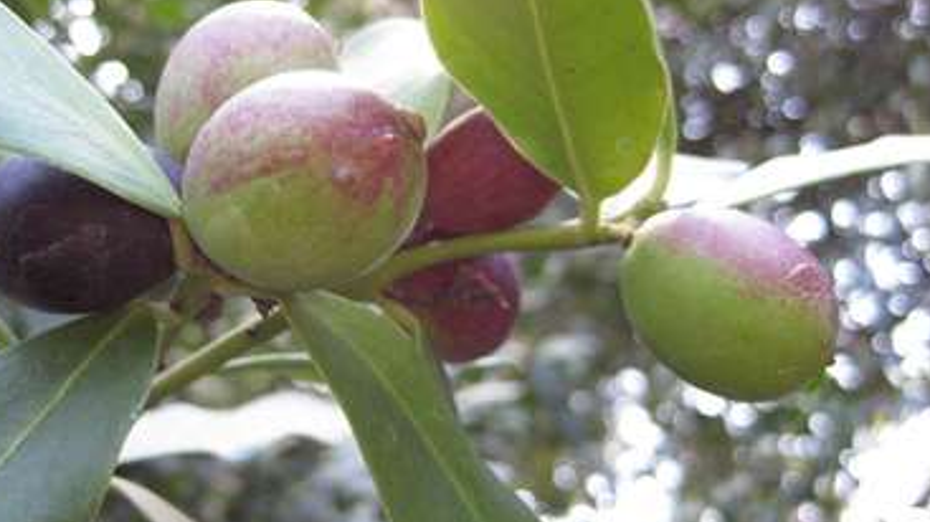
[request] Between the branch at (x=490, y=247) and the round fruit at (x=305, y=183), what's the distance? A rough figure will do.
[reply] 1 inch
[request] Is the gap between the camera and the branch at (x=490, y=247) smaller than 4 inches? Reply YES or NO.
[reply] NO
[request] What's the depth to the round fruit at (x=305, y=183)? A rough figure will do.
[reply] 7 inches
